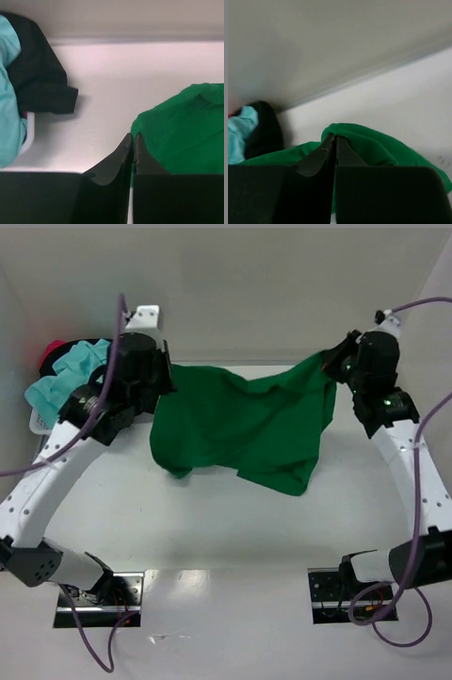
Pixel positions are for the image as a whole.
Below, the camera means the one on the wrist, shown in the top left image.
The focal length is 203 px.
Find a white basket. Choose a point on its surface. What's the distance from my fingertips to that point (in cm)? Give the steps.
Where the fingertips would meet: at (133, 136), depth ≈ 14.9 cm
White basket: at (29, 136), depth ≈ 40.4 cm
Forward = object depth − fingertip depth = 40.4 − 14.9 = 25.5 cm
Right of the fingertips ≈ -22.1 cm
Down from the fingertips ≈ 2.9 cm
Distance = √(forward² + right² + down²) = √(25.5² + (-22.1)² + 2.9²) = 33.9 cm
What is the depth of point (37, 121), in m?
0.518
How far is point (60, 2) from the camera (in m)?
0.501
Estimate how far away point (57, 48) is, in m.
0.594
